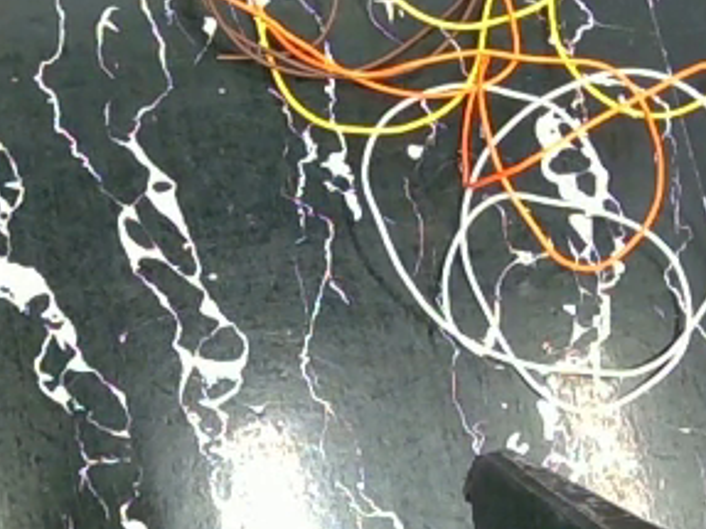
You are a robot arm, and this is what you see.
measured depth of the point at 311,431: 34.0cm
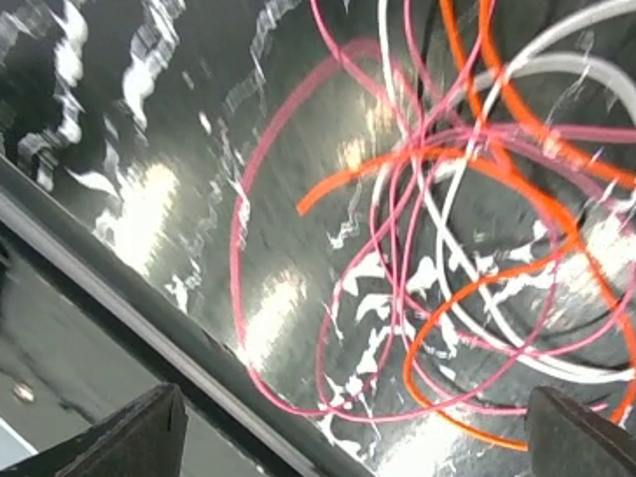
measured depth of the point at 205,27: 23.2cm
